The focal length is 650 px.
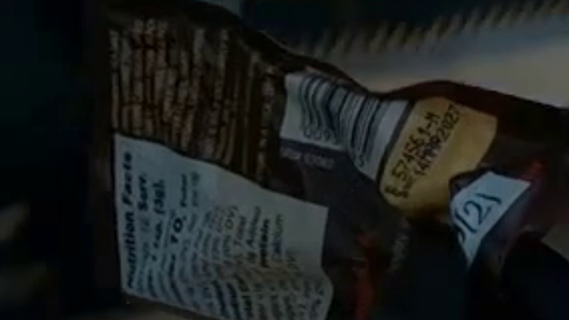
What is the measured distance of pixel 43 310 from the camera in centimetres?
43.0

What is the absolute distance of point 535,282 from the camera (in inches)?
3.05

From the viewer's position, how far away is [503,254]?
90 mm

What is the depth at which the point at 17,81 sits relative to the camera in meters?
0.345

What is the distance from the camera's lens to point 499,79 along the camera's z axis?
53.2 centimetres

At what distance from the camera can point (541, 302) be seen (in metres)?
0.073

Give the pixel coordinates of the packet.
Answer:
[473,240]
